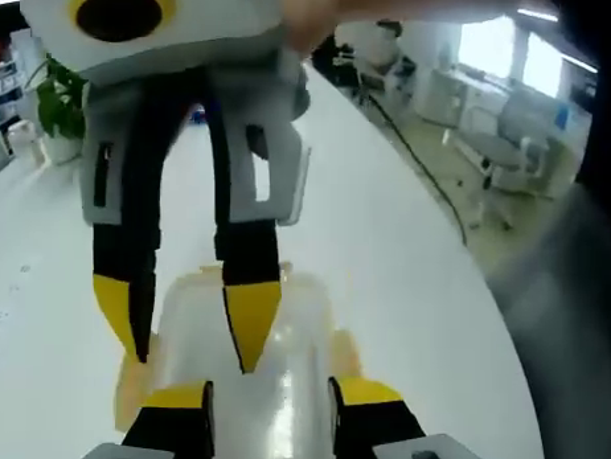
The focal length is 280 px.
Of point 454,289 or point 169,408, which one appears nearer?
point 169,408

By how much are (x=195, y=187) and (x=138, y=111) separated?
1.046 feet

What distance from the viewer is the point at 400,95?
3181 mm

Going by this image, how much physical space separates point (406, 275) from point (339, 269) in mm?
75

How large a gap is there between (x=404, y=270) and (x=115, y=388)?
1.001ft

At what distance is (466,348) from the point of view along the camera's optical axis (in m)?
0.222

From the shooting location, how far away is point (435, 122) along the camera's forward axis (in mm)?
3039

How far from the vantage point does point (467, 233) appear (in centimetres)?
158.3

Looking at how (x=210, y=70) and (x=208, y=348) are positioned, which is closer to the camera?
(x=210, y=70)

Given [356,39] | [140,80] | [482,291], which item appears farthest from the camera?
[356,39]

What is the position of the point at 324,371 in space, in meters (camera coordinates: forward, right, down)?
(0.205, 0.018, 0.112)

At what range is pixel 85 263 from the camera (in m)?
0.263

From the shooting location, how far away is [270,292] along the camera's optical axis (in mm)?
100

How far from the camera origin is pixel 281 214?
96 mm

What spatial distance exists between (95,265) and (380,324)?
0.746 feet

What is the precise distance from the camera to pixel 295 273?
0.281m

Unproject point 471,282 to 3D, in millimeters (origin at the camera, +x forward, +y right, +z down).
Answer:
(285, 197, 57)

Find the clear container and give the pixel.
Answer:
(247,441)
